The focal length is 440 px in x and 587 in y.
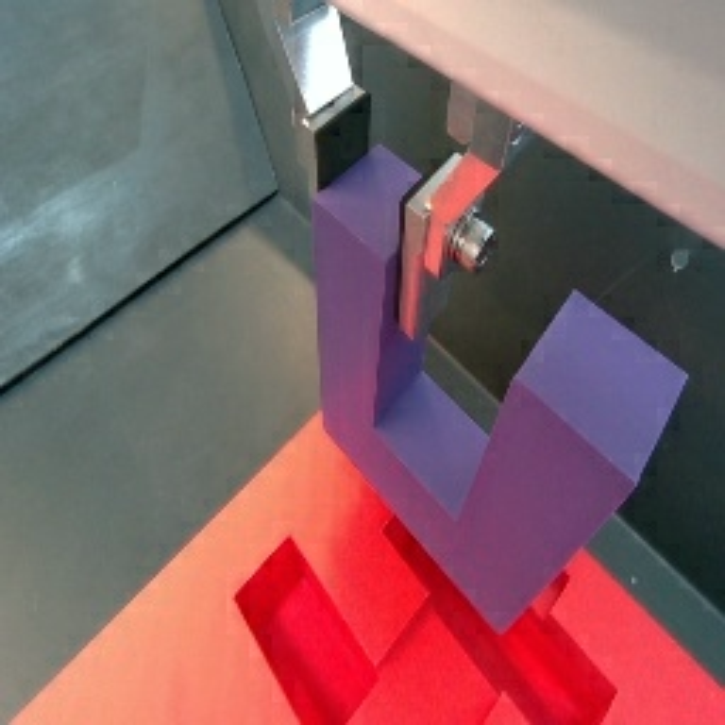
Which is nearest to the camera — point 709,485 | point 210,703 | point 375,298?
point 375,298

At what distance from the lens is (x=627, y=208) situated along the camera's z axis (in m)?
0.22

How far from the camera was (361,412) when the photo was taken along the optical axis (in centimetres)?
17.9

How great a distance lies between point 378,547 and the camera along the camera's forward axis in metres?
0.21

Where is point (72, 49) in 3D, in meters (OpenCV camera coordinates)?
(-0.239, -0.199, 0.371)

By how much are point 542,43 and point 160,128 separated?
0.41 metres

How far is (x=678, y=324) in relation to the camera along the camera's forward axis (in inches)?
8.60

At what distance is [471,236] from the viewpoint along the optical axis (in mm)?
112

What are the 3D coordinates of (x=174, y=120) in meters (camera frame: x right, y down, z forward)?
(-0.166, -0.167, 0.403)

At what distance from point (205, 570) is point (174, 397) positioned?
0.14 m

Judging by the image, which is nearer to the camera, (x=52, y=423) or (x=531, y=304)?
(x=531, y=304)

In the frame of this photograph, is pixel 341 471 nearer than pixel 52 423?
Yes

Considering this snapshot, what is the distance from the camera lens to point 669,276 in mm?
215

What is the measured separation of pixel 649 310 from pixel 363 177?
0.17 m

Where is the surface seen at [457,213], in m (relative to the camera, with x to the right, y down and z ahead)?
(0.025, -0.028, 0.109)

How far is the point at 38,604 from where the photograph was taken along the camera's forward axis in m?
0.26

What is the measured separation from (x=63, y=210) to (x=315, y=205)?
0.33 meters

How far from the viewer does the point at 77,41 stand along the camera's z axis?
0.37 meters

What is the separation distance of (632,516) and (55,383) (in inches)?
16.23

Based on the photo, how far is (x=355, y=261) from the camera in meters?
0.14

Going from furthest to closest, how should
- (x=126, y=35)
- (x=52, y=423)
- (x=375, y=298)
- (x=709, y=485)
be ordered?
(x=126, y=35) → (x=52, y=423) → (x=709, y=485) → (x=375, y=298)

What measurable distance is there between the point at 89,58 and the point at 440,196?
40.0 centimetres

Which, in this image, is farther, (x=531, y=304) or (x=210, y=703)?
(x=531, y=304)
